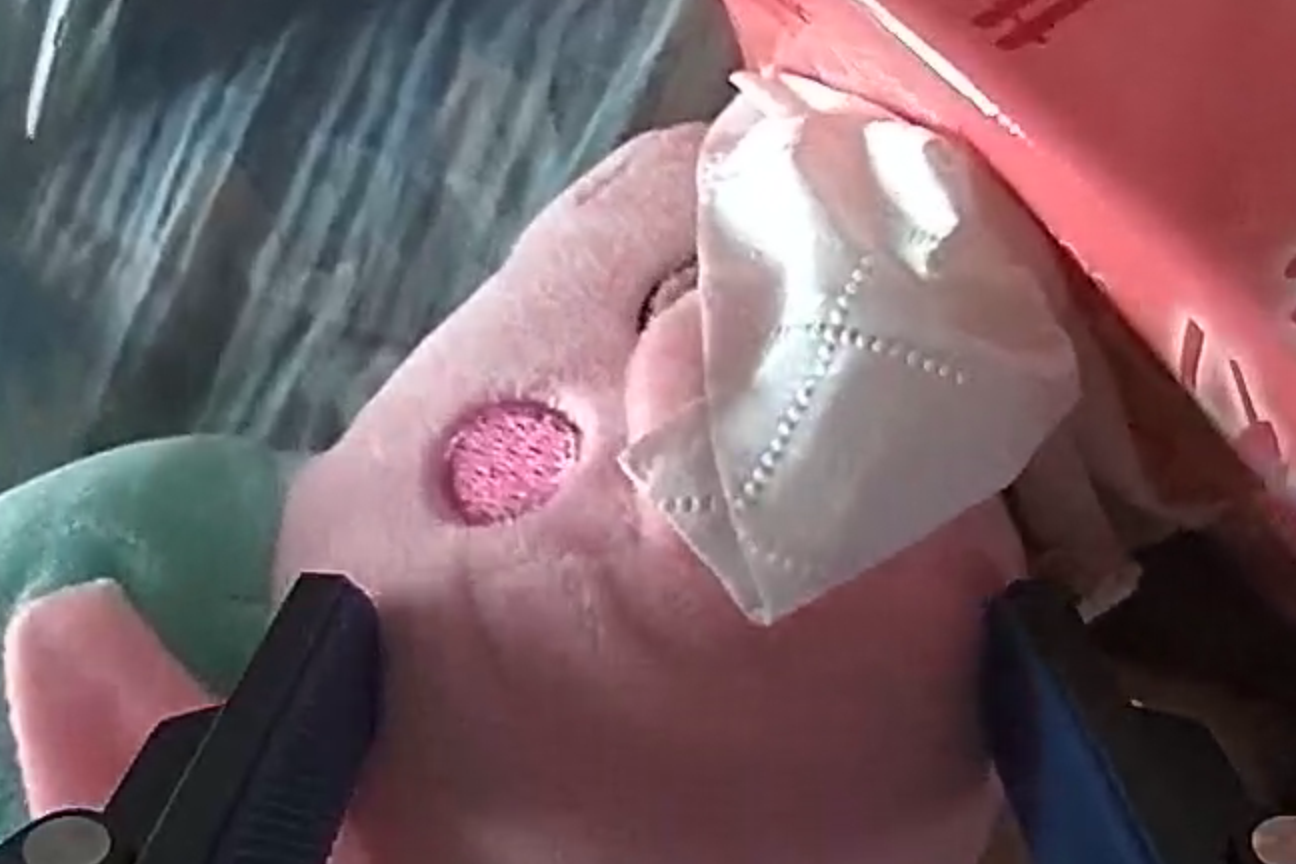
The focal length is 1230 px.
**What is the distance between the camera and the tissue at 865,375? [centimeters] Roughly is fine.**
10

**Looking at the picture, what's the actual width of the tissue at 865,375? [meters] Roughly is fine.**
0.04

